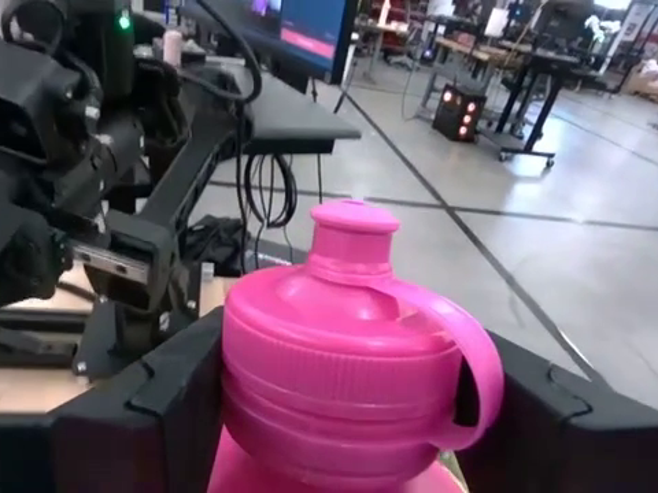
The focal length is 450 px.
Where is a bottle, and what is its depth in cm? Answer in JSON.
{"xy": [348, 344], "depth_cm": 6.9}
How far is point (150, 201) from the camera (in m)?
0.47
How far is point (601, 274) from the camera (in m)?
2.71
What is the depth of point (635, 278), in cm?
274.3
